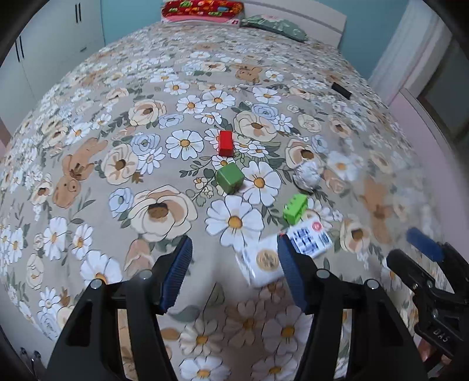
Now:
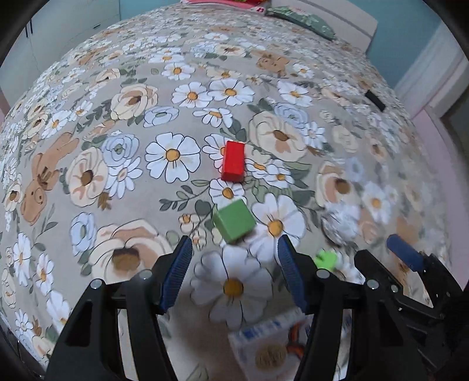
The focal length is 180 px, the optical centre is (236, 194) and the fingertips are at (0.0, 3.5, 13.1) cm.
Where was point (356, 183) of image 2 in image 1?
[320, 153]
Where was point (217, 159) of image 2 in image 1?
[215, 143]
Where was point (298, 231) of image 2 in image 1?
[276, 184]
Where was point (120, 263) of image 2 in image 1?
[154, 213]
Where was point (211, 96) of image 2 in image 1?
[204, 104]
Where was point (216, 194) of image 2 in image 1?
[216, 164]
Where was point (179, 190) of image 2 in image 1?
[192, 164]
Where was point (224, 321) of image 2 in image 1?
[231, 245]
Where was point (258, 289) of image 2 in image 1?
[253, 223]
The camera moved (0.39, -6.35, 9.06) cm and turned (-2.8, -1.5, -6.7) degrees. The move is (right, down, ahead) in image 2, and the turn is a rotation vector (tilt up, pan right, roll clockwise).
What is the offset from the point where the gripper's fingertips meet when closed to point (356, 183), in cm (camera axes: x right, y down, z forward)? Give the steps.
In image 1: (320, 153)
Lens distortion: too large to triangulate
Depth ≈ 23.7 cm
Right of the camera ≈ 18.8 cm
Down from the camera ≈ -1.8 cm
From the fingertips = (right, down, depth) - fingertips = (18.8, -1.8, 23.7) - (0.0, 3.5, 13.1) = (18.8, -5.3, 10.6) cm
Between the fingers? no
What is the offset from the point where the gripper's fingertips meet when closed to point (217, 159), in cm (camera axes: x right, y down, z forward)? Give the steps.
In image 1: (215, 143)
Lens distortion: too large to triangulate
Depth ≈ 20.2 cm
Right of the camera = (x - centre x) * depth / focal length = (217 - 236) * 20.2 / 180 = -2.1 cm
Down from the camera = (y - centre y) * depth / focal length = (159 - 194) * 20.2 / 180 = -3.9 cm
From the fingertips = (right, down, depth) - fingertips = (-2.1, -3.9, 20.2) - (0.0, 3.5, 13.1) = (-2.1, -7.4, 7.1) cm
Between the fingers? no
